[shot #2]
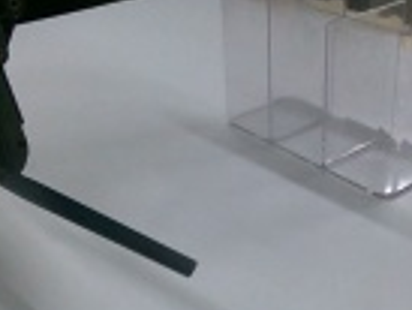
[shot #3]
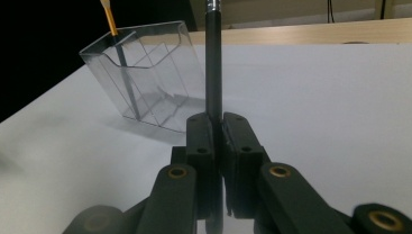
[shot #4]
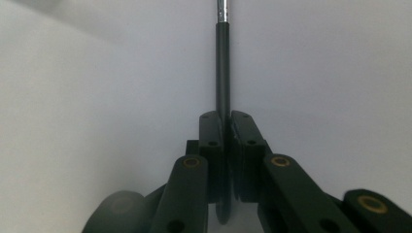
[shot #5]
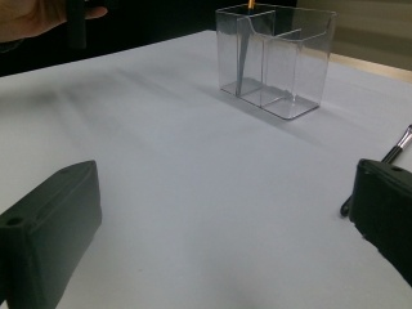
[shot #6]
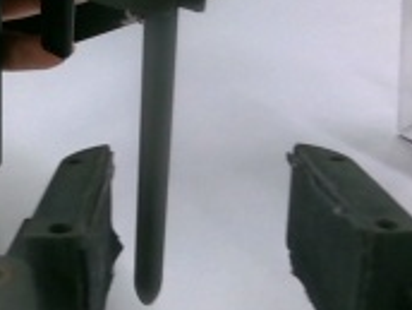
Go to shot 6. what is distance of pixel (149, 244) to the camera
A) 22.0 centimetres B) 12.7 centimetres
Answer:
B
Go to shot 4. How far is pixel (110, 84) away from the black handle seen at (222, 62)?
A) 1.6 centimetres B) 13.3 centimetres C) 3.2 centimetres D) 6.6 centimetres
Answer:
D
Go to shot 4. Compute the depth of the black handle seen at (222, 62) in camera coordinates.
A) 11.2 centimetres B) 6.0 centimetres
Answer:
A
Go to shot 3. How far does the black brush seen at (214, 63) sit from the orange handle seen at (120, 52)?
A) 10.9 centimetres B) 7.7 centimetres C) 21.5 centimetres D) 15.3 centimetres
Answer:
C
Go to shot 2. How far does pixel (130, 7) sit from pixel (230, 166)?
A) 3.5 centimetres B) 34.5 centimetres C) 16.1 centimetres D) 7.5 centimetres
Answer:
B
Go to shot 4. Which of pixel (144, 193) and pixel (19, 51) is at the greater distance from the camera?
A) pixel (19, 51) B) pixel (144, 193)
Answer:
A
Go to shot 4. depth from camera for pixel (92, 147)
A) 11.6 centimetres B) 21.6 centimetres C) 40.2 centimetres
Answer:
A
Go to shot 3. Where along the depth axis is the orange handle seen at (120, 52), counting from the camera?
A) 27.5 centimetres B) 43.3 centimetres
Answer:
A
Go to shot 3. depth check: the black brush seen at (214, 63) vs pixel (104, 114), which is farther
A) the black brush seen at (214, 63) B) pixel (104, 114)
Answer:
B
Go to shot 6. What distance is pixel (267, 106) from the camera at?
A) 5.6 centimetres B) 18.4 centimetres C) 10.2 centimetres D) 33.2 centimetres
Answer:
D
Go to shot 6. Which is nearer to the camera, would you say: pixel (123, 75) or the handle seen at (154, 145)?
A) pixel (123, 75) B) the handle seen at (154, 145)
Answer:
B
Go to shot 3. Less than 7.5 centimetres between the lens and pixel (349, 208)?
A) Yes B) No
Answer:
B
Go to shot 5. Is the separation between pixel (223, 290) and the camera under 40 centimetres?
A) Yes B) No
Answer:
A
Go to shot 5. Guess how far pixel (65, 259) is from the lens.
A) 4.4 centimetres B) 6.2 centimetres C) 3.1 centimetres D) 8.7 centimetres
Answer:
B
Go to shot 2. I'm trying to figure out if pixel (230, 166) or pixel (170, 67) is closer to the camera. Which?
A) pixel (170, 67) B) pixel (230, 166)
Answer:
B
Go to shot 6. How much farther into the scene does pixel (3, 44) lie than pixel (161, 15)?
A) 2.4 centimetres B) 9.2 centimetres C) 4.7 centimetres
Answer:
B
